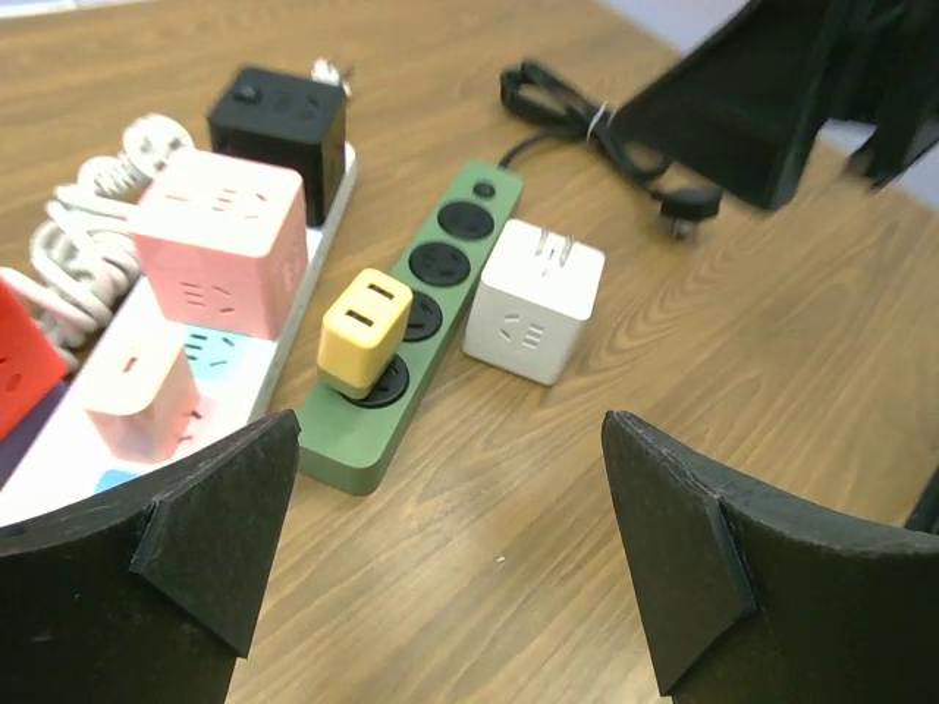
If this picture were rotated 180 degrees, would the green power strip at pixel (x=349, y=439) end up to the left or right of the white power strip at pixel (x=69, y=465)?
left
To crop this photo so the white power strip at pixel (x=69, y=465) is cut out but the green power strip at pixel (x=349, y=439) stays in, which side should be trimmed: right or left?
left
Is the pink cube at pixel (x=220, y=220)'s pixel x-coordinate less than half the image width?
yes
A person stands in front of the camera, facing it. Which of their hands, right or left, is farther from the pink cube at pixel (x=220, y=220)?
left
